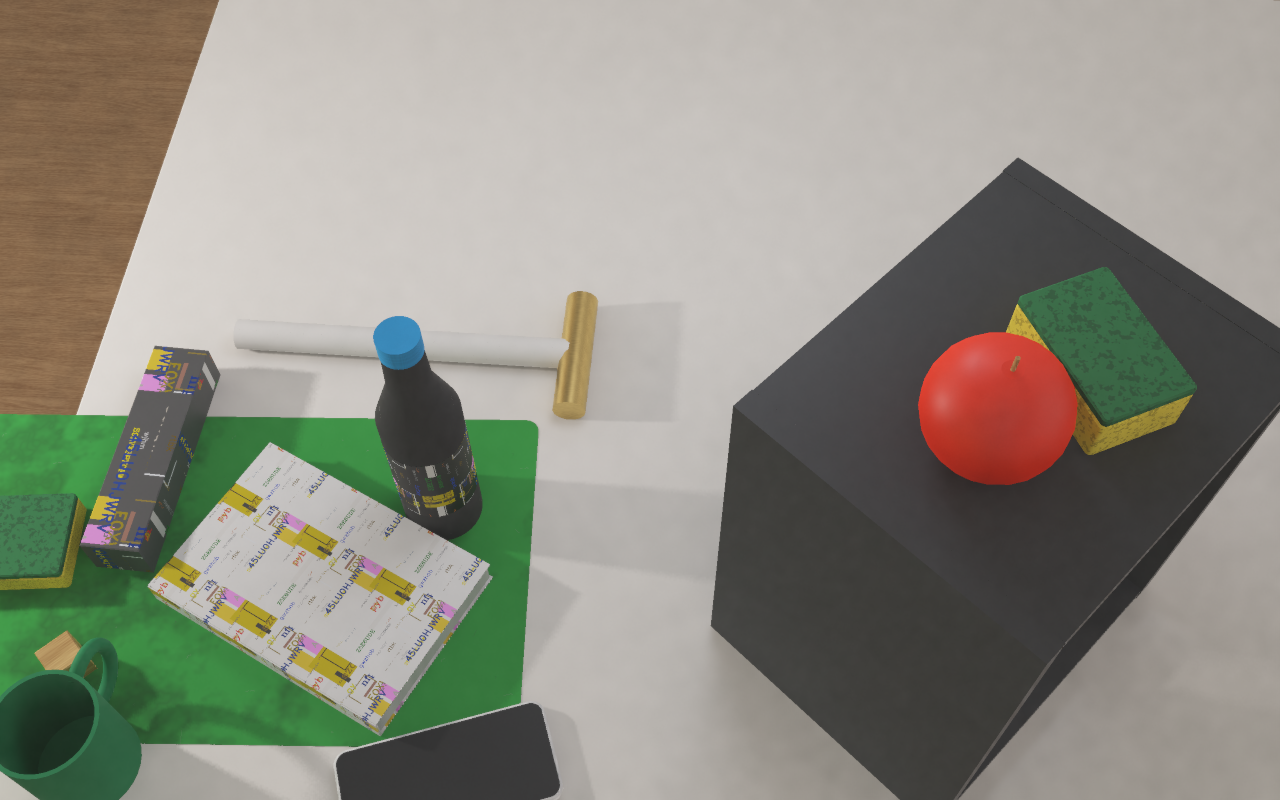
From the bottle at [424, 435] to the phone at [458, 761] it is 9.0 in.
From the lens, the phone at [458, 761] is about 36.3 in away.
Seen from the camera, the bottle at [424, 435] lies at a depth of 35.4 in.
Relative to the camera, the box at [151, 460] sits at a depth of 40.1 in.
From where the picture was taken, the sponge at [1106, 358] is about 27.5 in away.
